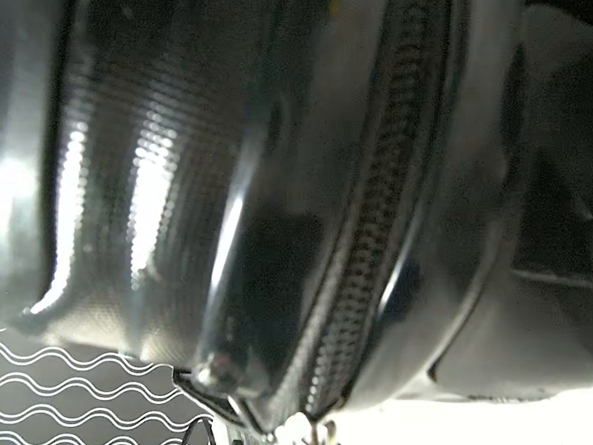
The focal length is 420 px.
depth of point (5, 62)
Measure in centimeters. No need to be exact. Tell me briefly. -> Point (5, 62) sits 5 centimetres from the camera.
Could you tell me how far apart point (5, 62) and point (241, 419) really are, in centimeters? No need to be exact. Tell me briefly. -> The estimated distance from point (241, 419) to point (5, 62) is 7 centimetres.
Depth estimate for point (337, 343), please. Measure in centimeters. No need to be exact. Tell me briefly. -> The distance from the camera to point (337, 343) is 7 centimetres.
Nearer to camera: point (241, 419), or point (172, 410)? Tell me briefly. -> Checking point (241, 419) against point (172, 410), the one with less depth is point (241, 419).
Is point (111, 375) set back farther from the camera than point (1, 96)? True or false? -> True.
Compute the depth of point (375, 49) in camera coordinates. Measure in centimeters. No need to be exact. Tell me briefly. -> The camera sees point (375, 49) at a depth of 6 centimetres.
